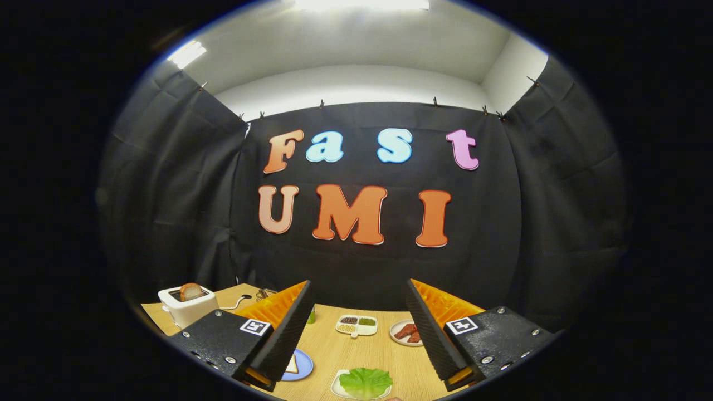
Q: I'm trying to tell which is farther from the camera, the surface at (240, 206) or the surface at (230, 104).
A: The surface at (230, 104).
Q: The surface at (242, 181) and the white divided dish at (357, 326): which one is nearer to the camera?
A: The white divided dish at (357, 326).
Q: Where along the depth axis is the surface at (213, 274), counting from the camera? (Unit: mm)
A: 854 mm.
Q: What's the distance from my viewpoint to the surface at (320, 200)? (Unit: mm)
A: 953 mm.
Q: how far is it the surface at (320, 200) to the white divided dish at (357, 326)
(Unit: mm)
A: 715 mm.
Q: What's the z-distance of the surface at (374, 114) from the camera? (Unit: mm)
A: 1007 mm.
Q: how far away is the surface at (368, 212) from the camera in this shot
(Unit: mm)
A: 888 mm.
